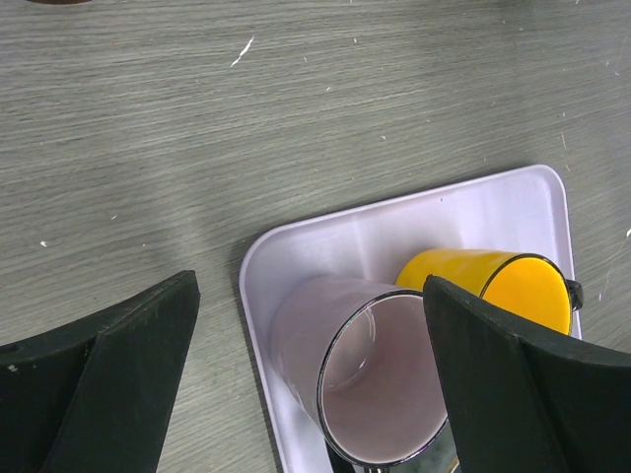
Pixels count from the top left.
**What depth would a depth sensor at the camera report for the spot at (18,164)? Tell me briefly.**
Maybe 19.6 cm.

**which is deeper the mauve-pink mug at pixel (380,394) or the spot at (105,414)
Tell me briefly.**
That would be the mauve-pink mug at pixel (380,394).

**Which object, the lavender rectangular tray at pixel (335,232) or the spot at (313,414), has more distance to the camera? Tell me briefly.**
The lavender rectangular tray at pixel (335,232) is the farther one.

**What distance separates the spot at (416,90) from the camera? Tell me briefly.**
That's 29.5 cm.

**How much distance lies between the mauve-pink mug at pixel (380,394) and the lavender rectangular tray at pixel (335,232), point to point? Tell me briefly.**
That's roughly 10.9 cm.

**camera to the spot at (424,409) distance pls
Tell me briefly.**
21.3 cm or so.

